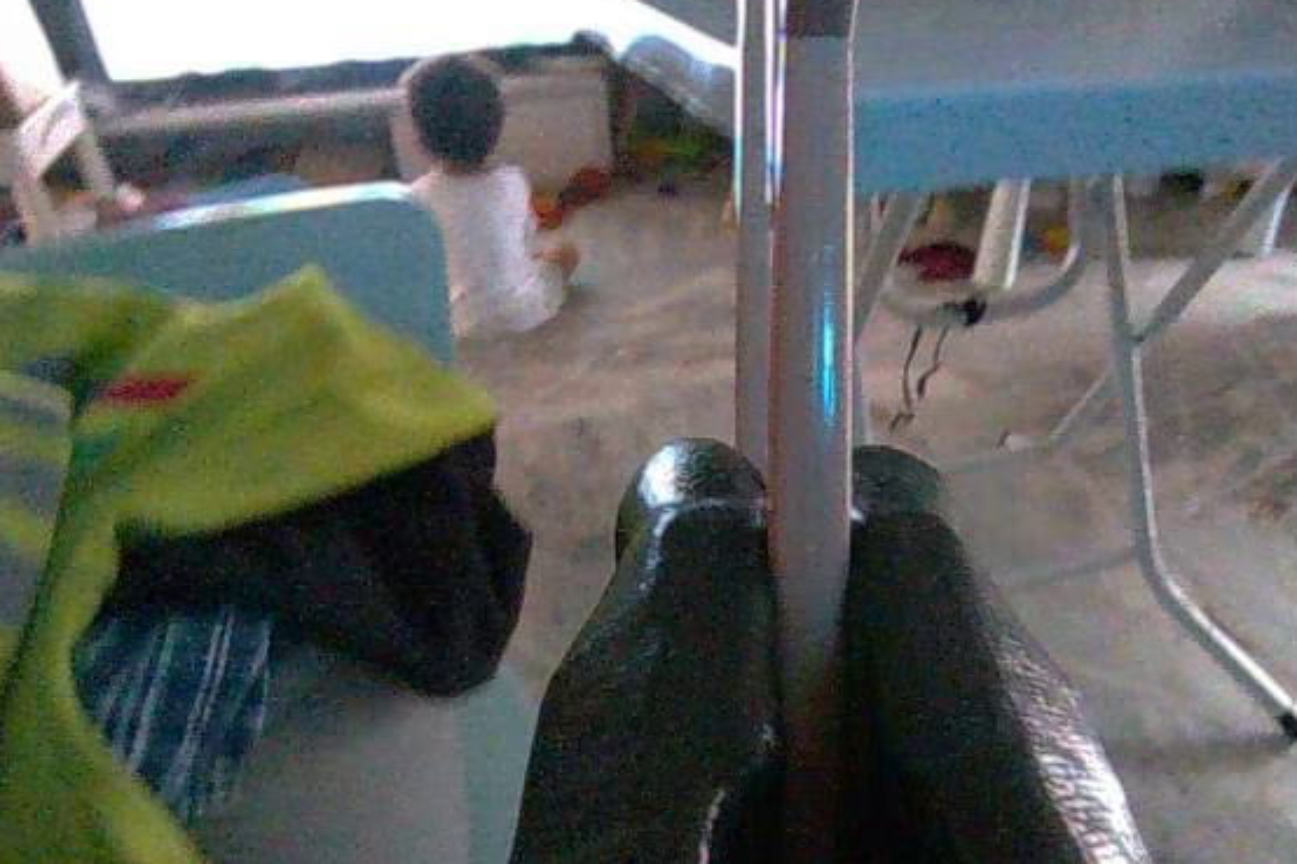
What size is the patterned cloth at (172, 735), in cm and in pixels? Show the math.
Actual size ≈ 5.5 cm
Endpoints: (172, 614), (172, 808)
Size in the image = 808 - 614 = 194 px
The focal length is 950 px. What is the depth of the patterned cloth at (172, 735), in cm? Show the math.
Distance from the camera = focal length * actual size / size in the image = 950 * 5.5 / 194 = 26.9 cm
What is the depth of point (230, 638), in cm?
28.3
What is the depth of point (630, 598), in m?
0.07
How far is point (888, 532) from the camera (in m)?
0.07
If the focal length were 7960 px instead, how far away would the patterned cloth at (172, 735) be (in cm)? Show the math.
Distance from the camera = focal length * actual size / size in the image = 7960 * 5.5 / 194 = 225.7 cm
